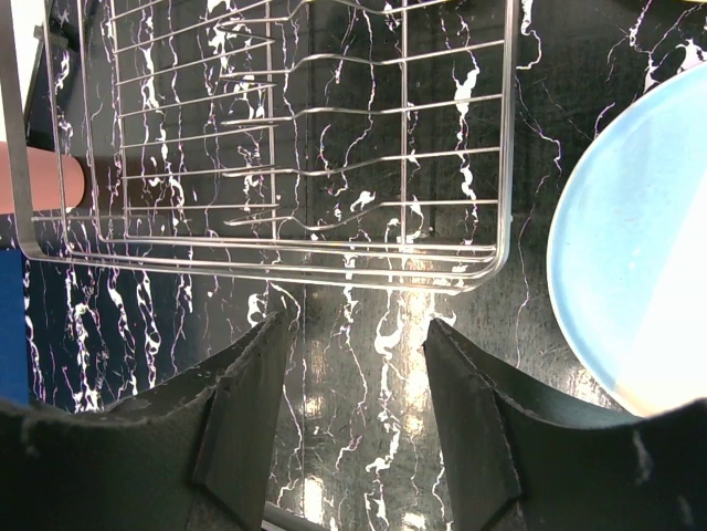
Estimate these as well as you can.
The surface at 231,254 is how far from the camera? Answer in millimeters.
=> Its depth is about 399 mm.
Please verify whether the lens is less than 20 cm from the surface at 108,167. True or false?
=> False
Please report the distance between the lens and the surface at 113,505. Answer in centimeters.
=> Close to 5.2 cm.
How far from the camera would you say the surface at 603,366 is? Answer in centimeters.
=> Close to 25.1 cm.
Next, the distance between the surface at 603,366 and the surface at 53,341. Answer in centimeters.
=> Close to 64.8 cm.
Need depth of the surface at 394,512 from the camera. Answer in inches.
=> About 13.6 in.
